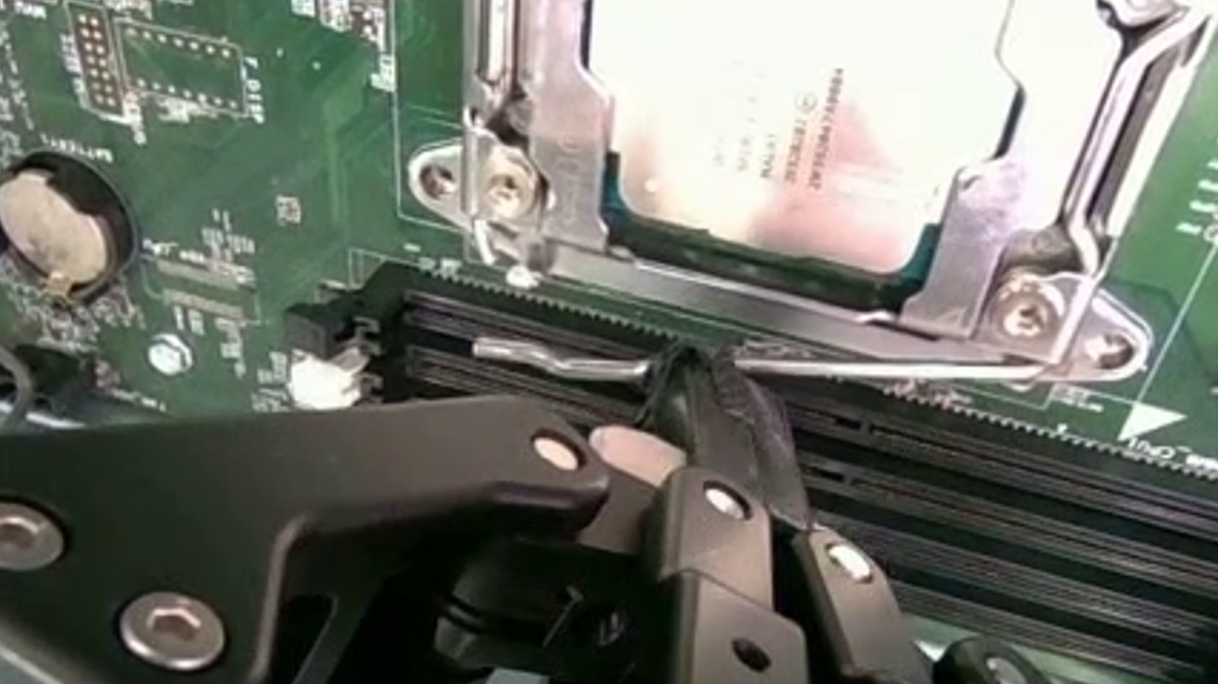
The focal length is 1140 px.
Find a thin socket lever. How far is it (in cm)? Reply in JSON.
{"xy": [870, 367], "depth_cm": 16.0}
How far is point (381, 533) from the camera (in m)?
0.096
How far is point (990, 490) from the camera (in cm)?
16.7
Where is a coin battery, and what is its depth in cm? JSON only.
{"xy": [67, 218], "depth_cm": 18.1}
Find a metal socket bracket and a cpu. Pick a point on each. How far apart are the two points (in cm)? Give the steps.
Metal socket bracket: at (1065, 161), depth: about 13.0 cm
Cpu: at (822, 58), depth: about 12.8 cm
Gap across the image: about 3.1 cm
Depth gap = 13.0 - 12.8 = 0.2 cm
Total distance = sqrt(gap across the image^2 + depth gap^2) = sqrt(3.1^2 + 0.2^2) = 3.1 cm
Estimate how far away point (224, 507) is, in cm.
8.6
